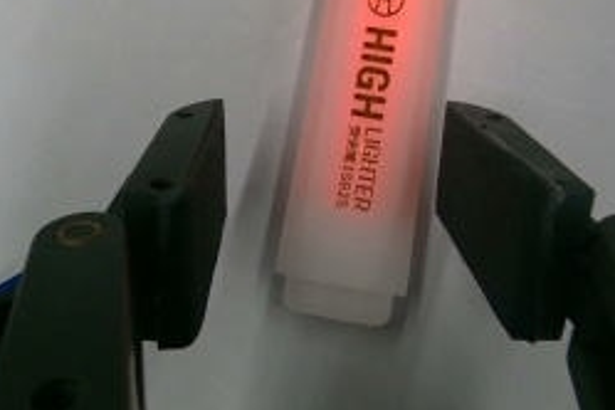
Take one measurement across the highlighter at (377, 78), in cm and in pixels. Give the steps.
Real span ≈ 2.2 cm
Edges: (311, 68), (433, 87)
Apparent span = √((433 - 311)² + (87 - 68)²) = 123 px
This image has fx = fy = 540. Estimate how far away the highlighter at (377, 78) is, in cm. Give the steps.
Distance = focal length · real span / apparent span = 540 · 2.2 / 123 = 9.7 cm
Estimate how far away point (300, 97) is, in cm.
12.1
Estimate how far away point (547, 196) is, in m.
0.072
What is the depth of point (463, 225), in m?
0.091
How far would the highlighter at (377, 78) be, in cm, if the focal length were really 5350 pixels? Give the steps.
Distance = focal length · real span / apparent span = 5350 · 2.2 / 123 = 95.7 cm
